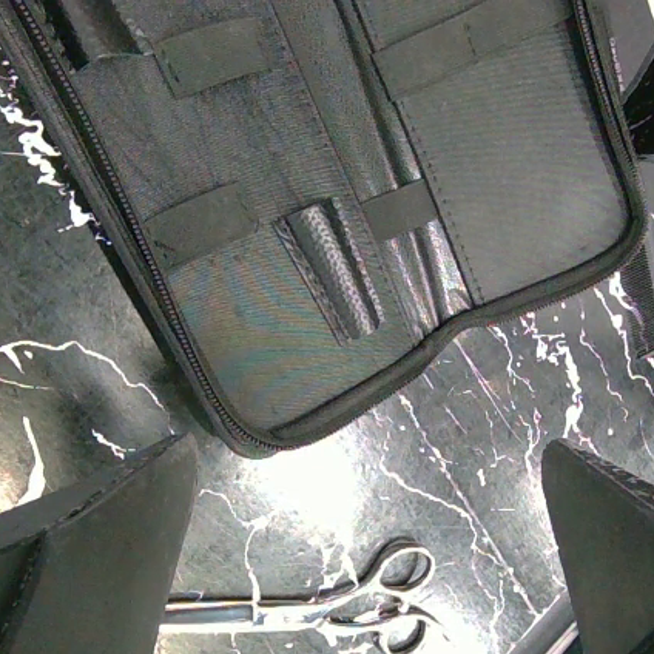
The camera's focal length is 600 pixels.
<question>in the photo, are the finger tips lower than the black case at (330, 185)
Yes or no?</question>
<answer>yes</answer>
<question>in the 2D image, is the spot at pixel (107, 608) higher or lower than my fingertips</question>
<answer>lower</answer>
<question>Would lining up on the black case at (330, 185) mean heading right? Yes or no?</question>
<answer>no</answer>
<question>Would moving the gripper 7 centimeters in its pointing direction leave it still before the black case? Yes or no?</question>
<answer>yes</answer>
